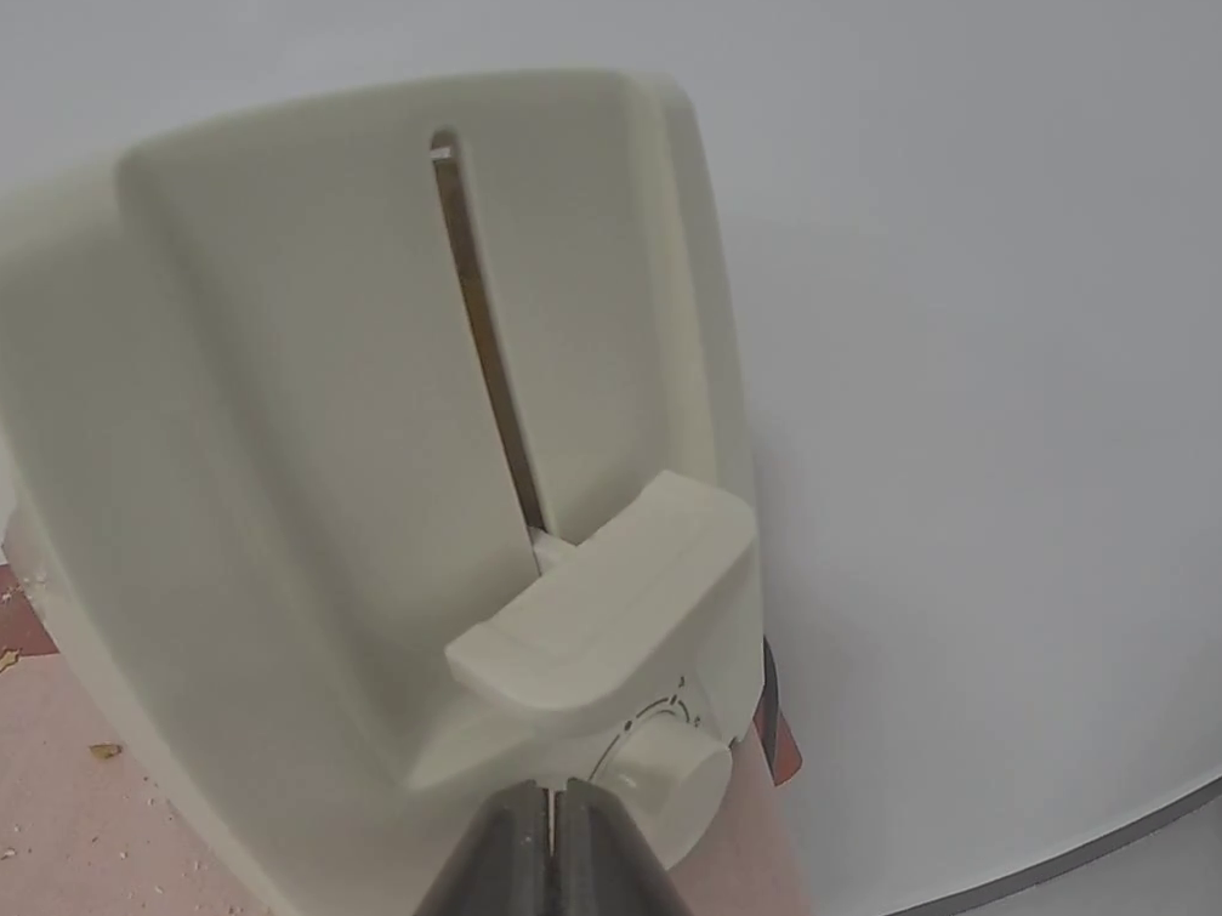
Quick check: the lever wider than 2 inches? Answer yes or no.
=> No
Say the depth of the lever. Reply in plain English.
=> I'd say 3.2 inches.
